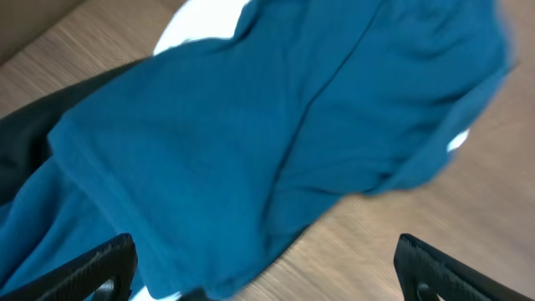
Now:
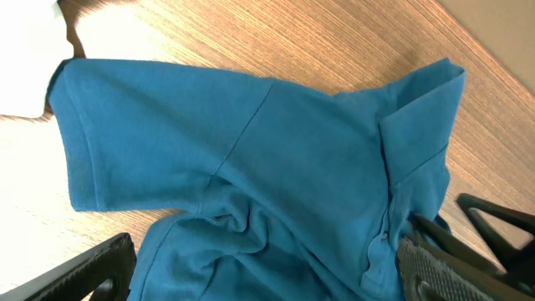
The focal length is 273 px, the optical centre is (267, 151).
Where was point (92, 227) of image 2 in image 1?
out of view
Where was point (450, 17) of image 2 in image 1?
out of view
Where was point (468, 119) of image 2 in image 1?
out of view
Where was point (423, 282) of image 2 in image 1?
on the gripper
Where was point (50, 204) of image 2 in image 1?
out of view
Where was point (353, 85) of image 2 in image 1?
out of view
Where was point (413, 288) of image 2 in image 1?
on the gripper
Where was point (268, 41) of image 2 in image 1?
out of view
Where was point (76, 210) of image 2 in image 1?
out of view
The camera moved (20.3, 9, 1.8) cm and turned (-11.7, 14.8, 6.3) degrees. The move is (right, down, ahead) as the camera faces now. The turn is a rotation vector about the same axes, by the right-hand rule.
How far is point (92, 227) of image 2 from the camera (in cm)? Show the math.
Match in image 1: out of view, so can't triangulate
Depth ≈ 24.0 cm
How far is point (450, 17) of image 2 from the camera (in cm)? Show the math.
Match in image 1: out of view, so can't triangulate
Depth ≈ 36.1 cm
